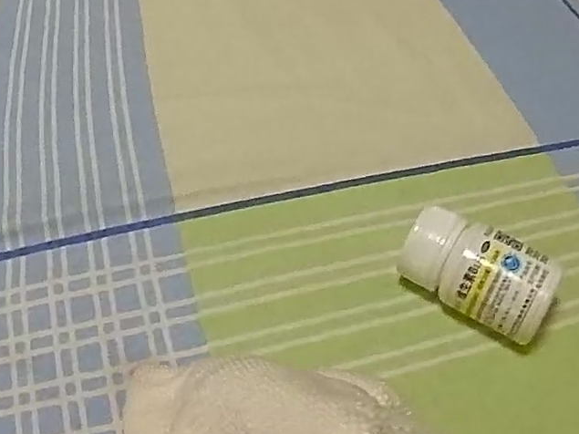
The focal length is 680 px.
[request] From this view, does the small white bottle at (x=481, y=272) appear narrower than 1.1 cm?
[reply] no
[request] Please say which way the small white bottle must be moved horizontally for it to be centred in this photo.
[reply] left
